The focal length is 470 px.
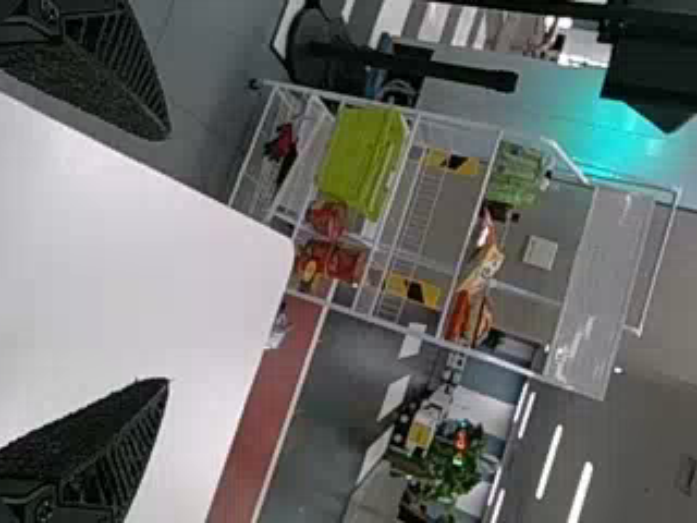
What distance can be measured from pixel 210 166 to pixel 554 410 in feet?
28.035

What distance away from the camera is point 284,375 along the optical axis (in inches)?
115.19

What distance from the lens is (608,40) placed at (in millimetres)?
1485

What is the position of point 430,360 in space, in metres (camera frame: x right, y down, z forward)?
(1.664, 2.018, 9.582)

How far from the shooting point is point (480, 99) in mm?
2269

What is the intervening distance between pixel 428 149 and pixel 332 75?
560mm

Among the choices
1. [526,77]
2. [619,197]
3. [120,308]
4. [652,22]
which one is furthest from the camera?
[526,77]

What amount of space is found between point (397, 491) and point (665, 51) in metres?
8.807

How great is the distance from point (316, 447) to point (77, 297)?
13.397ft

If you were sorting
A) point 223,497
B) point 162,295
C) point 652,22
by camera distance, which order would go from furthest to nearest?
point 223,497, point 652,22, point 162,295

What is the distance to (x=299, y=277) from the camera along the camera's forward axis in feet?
5.259

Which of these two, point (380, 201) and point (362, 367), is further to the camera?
point (362, 367)

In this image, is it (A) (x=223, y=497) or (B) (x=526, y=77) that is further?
(A) (x=223, y=497)

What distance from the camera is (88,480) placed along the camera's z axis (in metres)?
0.132

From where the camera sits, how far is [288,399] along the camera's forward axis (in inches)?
122.10

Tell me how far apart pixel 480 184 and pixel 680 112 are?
2.740ft

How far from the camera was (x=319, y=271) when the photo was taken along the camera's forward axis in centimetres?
162.2

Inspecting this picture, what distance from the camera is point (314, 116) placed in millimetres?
1978

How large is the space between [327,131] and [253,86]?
1.382ft

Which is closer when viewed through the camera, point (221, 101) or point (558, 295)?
point (221, 101)

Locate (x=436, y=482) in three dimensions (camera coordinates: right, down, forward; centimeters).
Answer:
(160.8, 403.1, 854.3)

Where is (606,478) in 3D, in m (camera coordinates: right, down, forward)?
(2.800, 2.354, 5.028)

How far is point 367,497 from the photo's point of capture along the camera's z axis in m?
7.108
